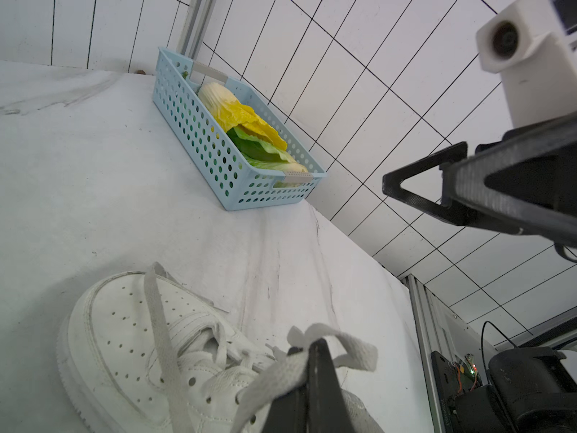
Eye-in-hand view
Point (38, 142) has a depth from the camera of 249 millimetres.
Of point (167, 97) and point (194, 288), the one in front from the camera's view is point (194, 288).
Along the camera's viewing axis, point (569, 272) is 473 millimetres out.
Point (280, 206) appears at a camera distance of 442 millimetres.
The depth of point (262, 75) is 518 millimetres.
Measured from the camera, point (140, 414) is 128 millimetres away.
